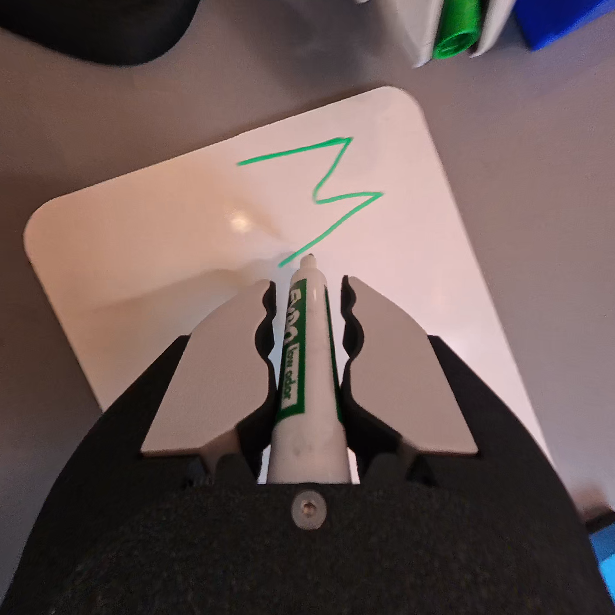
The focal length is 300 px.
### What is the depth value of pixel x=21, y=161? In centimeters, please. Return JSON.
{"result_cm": 15.1}

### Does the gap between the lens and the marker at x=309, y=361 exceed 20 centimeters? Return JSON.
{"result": false}

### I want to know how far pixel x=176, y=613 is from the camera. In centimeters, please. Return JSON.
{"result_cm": 4.0}

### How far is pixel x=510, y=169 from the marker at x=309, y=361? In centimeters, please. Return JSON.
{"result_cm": 20.0}

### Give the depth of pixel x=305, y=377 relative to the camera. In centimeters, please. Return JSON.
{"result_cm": 7.8}

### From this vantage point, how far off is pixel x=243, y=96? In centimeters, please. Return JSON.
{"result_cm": 16.5}

